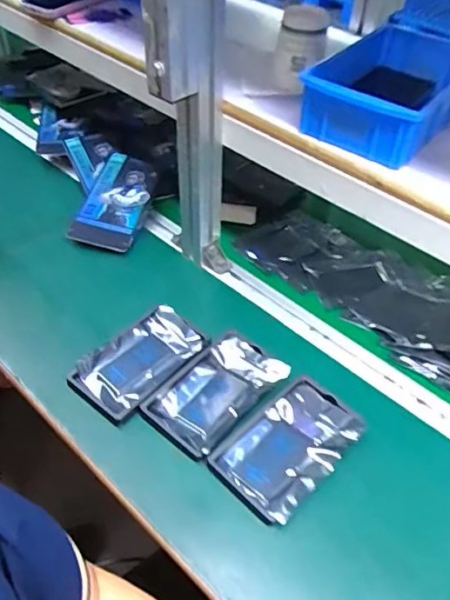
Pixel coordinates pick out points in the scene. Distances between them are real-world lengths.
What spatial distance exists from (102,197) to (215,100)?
27.9 cm

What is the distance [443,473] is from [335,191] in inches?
12.53

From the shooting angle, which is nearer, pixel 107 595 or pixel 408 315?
pixel 107 595

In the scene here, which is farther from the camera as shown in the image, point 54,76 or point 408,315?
point 54,76

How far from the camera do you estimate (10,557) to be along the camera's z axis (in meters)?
0.266

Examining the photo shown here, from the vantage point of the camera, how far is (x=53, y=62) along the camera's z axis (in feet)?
3.222

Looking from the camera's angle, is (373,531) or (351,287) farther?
(351,287)

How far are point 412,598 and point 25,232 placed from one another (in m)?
0.695

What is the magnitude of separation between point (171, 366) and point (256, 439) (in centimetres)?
13.3

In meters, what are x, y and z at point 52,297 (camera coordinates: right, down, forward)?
(-0.243, -0.003, 0.736)

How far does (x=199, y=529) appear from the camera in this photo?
22.97 inches

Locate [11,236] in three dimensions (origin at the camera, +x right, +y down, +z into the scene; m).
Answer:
(-0.330, -0.097, 0.813)

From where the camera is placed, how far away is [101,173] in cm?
83.5

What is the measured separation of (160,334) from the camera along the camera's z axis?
25.86 inches

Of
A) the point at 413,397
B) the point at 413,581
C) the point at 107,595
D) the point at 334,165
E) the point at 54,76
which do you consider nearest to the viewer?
the point at 107,595

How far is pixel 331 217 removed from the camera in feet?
2.776

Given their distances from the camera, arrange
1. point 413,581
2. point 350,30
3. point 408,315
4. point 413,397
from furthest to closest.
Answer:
point 350,30 → point 408,315 → point 413,397 → point 413,581

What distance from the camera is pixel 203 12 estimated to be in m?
0.525

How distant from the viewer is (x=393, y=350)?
25.99 inches

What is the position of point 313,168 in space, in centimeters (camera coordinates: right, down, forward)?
(9.6, -14.2, 57.5)

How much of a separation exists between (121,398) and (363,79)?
0.485 meters

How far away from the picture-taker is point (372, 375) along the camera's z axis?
2.094 feet

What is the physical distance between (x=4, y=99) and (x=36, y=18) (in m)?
0.289
